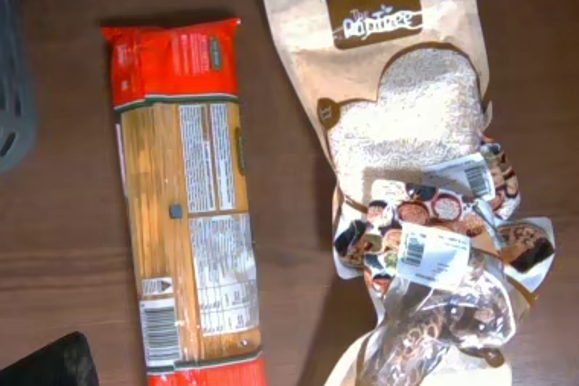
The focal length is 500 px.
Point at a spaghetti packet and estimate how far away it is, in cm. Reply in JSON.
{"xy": [189, 228], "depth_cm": 33.4}
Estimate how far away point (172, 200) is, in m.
0.335
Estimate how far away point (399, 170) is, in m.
0.356
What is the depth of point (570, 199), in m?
0.406
